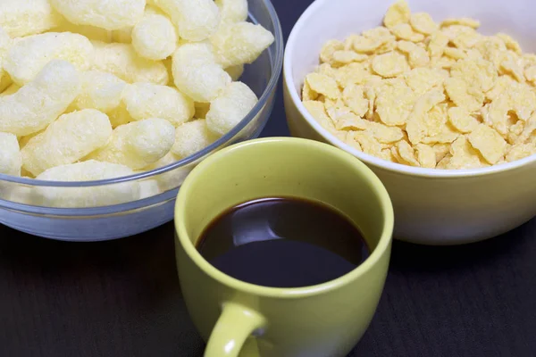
Width-wise, the mug rim at [287, 290] comes in at 81 mm.
To grasp the corn flake at [394, 103], the gripper must open about 18 mm.
From one end to the other, the black coffee at [283, 243] is roughly 69 mm.
